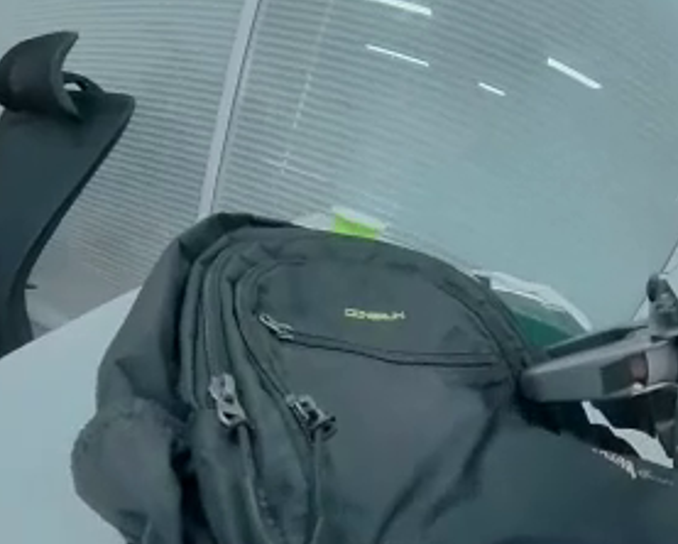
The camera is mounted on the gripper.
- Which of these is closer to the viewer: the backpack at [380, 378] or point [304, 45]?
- The backpack at [380, 378].
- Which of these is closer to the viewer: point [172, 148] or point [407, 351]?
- Point [407, 351].
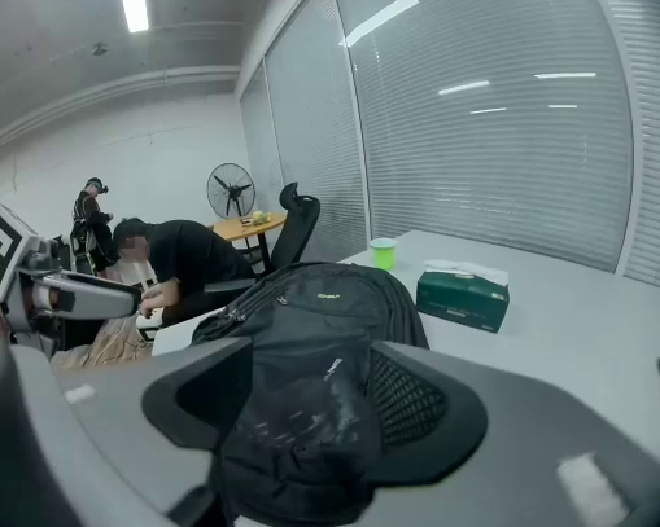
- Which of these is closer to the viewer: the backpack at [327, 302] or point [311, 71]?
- The backpack at [327, 302].
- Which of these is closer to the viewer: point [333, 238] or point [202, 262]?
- Point [202, 262].
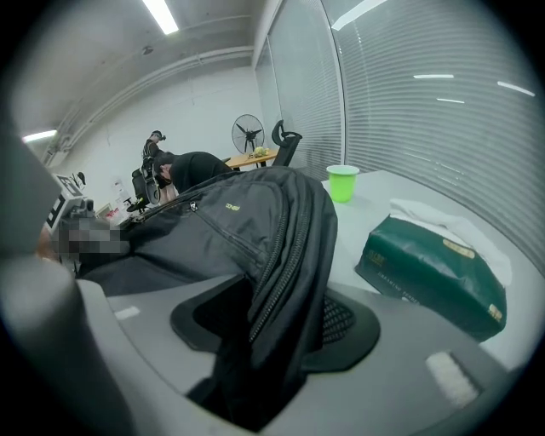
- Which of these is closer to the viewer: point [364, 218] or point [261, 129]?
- Point [364, 218].
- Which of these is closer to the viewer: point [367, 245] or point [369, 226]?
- Point [367, 245].
